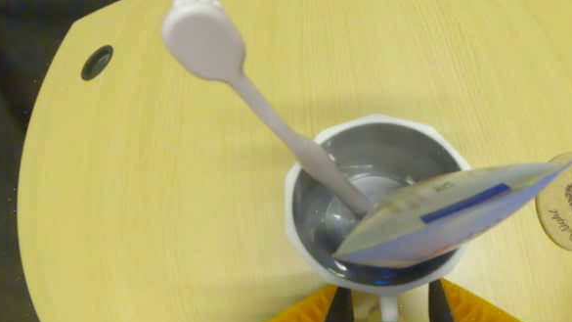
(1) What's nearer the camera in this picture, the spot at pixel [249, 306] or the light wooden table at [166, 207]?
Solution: spot at pixel [249, 306]
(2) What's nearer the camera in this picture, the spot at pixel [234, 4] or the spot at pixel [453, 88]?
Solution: spot at pixel [453, 88]
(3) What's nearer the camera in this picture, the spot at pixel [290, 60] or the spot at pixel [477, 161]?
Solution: spot at pixel [477, 161]
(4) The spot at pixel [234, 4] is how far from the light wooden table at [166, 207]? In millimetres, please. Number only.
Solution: 272
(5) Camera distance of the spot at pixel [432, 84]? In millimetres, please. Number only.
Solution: 242
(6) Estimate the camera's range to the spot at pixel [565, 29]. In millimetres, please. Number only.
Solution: 224
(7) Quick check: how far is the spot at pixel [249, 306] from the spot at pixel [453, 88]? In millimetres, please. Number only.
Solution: 263
